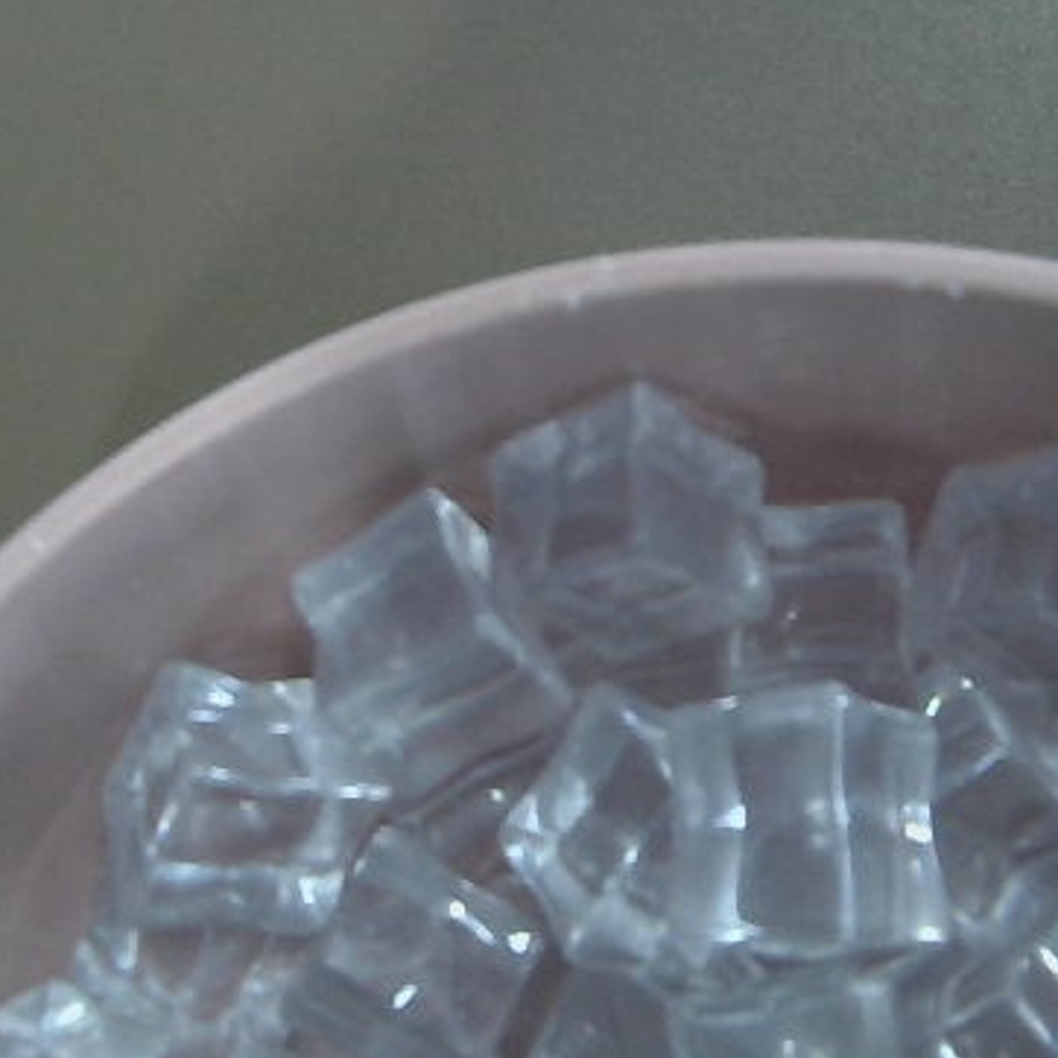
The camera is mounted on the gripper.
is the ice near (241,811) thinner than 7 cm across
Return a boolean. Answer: true
